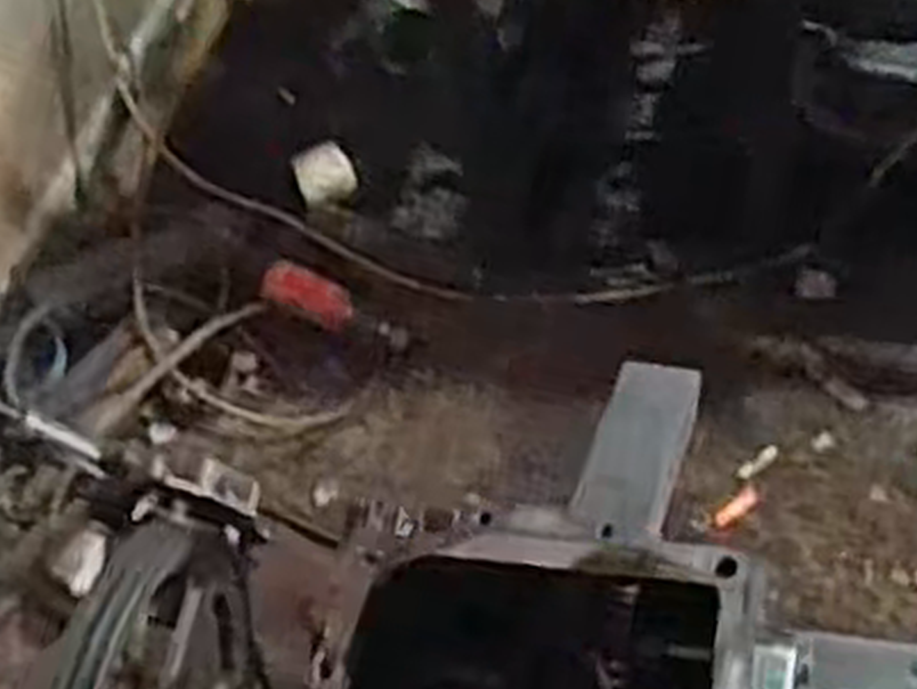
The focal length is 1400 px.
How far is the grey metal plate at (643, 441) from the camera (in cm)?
94.2
